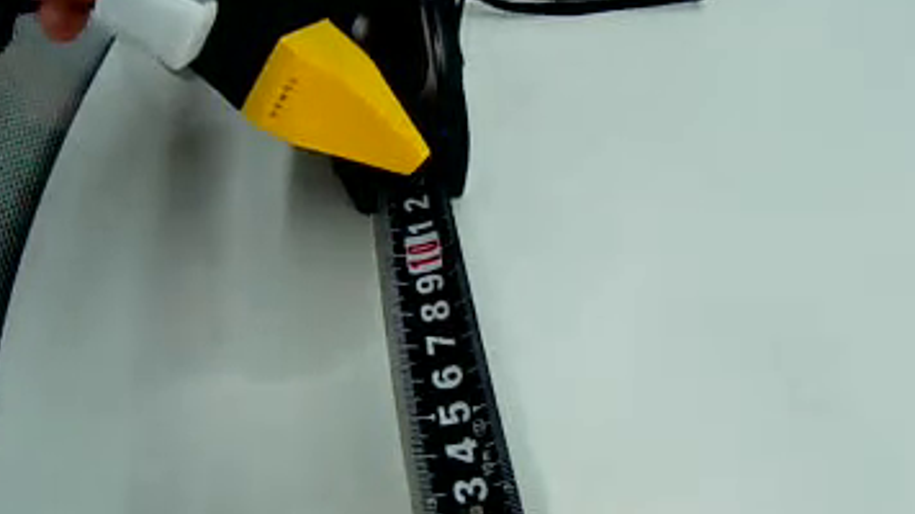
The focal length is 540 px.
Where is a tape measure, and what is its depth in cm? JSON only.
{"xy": [469, 502], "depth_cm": 11.9}
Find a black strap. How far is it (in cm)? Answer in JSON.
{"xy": [553, 1], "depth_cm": 23.4}
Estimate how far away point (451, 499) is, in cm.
11.9
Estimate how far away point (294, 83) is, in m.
0.12
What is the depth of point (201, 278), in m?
0.17
